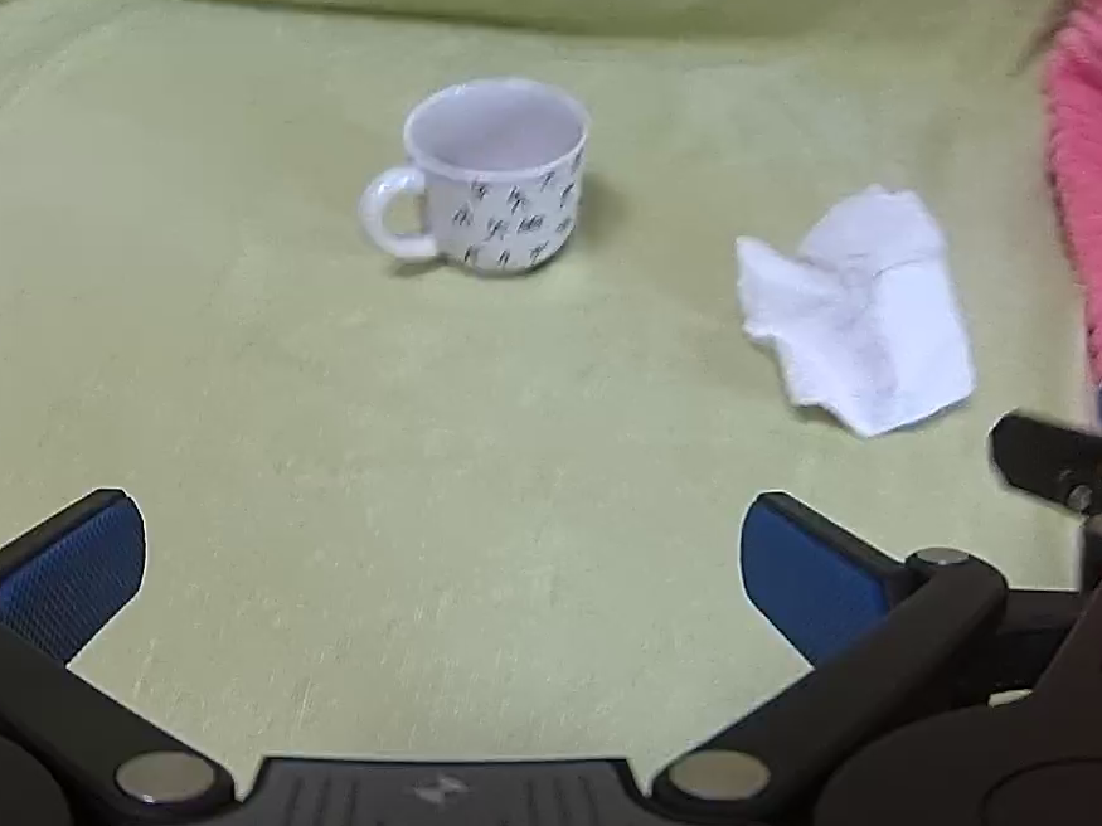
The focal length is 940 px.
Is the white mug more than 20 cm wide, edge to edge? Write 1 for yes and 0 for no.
0
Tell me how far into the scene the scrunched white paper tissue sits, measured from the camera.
39.1 cm.
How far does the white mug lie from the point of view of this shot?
44.2 cm.
